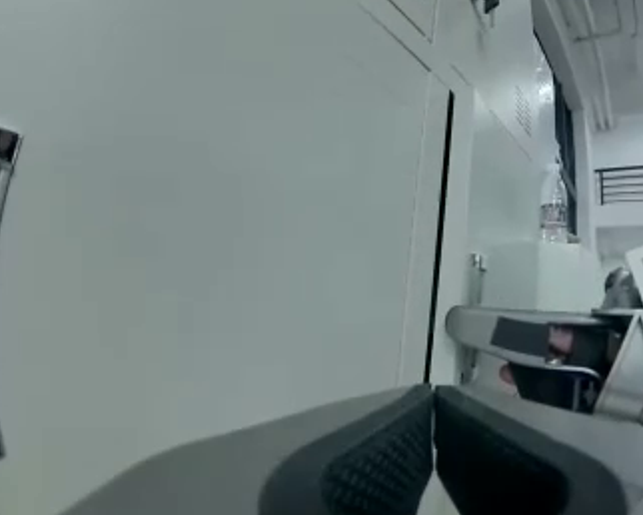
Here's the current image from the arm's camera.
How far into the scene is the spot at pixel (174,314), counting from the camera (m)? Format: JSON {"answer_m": 0.120}
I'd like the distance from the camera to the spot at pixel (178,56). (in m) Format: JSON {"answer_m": 0.114}
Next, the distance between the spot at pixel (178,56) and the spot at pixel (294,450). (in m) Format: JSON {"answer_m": 0.145}
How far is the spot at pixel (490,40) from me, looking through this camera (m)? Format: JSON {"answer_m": 0.281}
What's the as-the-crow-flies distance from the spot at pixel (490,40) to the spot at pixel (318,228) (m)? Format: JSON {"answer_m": 0.347}
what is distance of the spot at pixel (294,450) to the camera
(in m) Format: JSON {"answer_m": 0.071}
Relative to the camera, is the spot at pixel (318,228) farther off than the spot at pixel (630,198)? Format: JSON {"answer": false}
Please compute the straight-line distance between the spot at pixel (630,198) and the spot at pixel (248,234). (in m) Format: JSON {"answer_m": 6.847}
